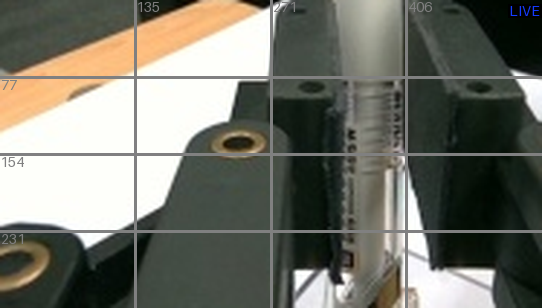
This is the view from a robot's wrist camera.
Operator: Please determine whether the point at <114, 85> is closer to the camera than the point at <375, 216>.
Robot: No.
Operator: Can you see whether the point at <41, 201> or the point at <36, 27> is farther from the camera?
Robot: point at <36, 27>
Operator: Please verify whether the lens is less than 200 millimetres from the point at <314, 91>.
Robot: Yes.
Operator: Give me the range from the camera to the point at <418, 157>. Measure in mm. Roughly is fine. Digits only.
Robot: 93
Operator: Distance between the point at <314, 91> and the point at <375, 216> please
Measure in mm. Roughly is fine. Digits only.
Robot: 25
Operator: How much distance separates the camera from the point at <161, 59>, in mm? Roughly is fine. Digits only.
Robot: 550
